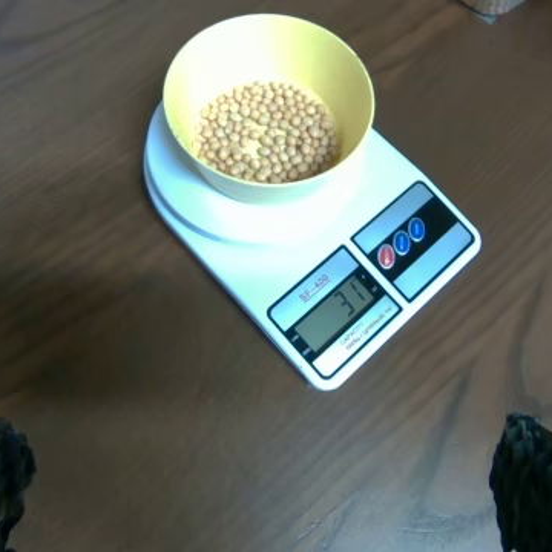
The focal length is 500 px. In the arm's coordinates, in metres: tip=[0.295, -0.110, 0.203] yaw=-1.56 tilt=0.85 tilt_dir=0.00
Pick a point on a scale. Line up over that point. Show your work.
Scale: pixel (331, 262)
Going straight down, the gripper lands at: (257, 471)
Offset right in the image: about 0.044 m
Offset up in the image: about 0.122 m
Image right, in the arm's axes = (cos(yaw), sin(yaw)) = (cos(-1.56), sin(-1.56)) = (0.011, -1.000)
Image up, in the arm's axes = (-sin(yaw), cos(yaw)) = (1.000, 0.011)
Move = offset right * image right + offset up * image up = 0.044 * (0.011, -1.000) + 0.122 * (1.000, 0.011) = (0.122, -0.043) m
Target = tip + move = (0.295, -0.110) + (0.122, -0.043) = (0.417, -0.153) m
Length of the move = sqrt(0.122^2 + (-0.043)^2) = 0.129 m
Lined up to begin with (within 0.02 m)? 0.129 >= 0.02, so no
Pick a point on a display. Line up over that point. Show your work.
Display: pixel (345, 304)
Going straight down, the gripper lands at: (257, 471)
Offset right in the image: about 0.052 m
Offset up in the image: about 0.095 m
Image right, in the arm's axes = (cos(yaw), sin(yaw)) = (cos(-1.56), sin(-1.56)) = (0.011, -1.000)
Image up, in the arm's axes = (-sin(yaw), cos(yaw)) = (1.000, 0.011)
Move = offset right * image right + offset up * image up = 0.052 * (0.011, -1.000) + 0.095 * (1.000, 0.011) = (0.096, -0.051) m
Target = tip + move = (0.295, -0.110) + (0.096, -0.051) = (0.391, -0.161) m
Length of the move = sqrt(0.096^2 + (-0.051)^2) = 0.109 m
Lined up to begin with (within 0.02 m)? 0.109 >= 0.02, so no
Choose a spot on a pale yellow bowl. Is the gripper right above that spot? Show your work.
Pale yellow bowl: pixel (264, 46)
Going straight down, the gripper lands at: (257, 471)
Offset right in the image: about 0.001 m
Offset up in the image: about 0.247 m
Image right, in the arm's axes = (cos(yaw), sin(yaw)) = (cos(-1.56), sin(-1.56)) = (0.011, -1.000)
Image up, in the arm's axes = (-sin(yaw), cos(yaw)) = (1.000, 0.011)
Move = offset right * image right + offset up * image up = 0.001 * (0.011, -1.000) + 0.247 * (1.000, 0.011) = (0.247, 0.002) m
Target = tip + move = (0.295, -0.110) + (0.247, 0.002) = (0.542, -0.108) m
Length of the move = sqrt(0.247^2 + 0.002^2) = 0.247 m
Lined up (within 0.02 m)? 0.247 >= 0.02, so no
